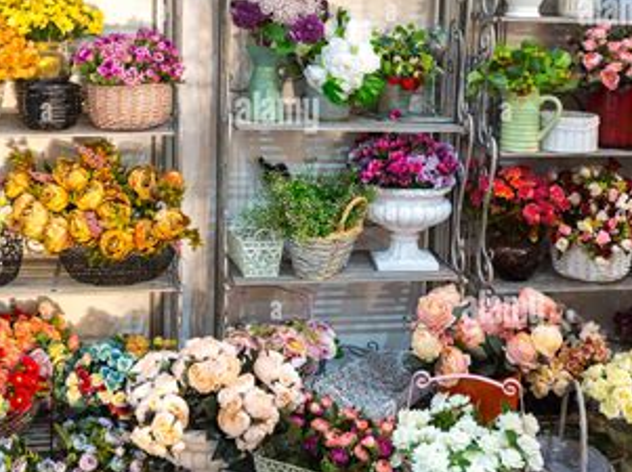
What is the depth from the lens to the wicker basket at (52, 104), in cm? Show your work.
Edges: (17, 104), (82, 104)
True size parallel to the image plane ≈ 19.0 cm
Size in pixels = 82 − 17 = 65 px
Focal length ≈ 1090 px
Distance = focal length × true size ÷ size in pixels = 1090 × 19.0 ÷ 65 = 318.6 cm
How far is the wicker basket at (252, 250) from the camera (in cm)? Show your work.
Edges: (228, 253), (283, 253)
True size parallel to the image plane ≈ 16.7 cm
Size in pixels = 283 − 228 = 55 px
Distance = focal length × true size ÷ size in pixels = 1090 × 16.7 ÷ 55 = 331.0 cm
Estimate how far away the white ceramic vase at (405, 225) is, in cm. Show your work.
Edges: (408, 188), (408, 273)
True size parallel to the image plane ≈ 26.4 cm
Size in pixels = 273 − 188 = 85 px
Distance = focal length × true size ÷ size in pixels = 1090 × 26.4 ÷ 85 = 338.5 cm
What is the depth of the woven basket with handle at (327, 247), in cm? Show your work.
Edges: (289, 256), (368, 204)
True size parallel to the image plane ≈ 29.3 cm
Size in pixels = √((368 − 289)² + (256 − 204)²) = 95 px
Distance = focal length × true size ÷ size in pixels = 1090 × 29.3 ÷ 95 = 336.2 cm
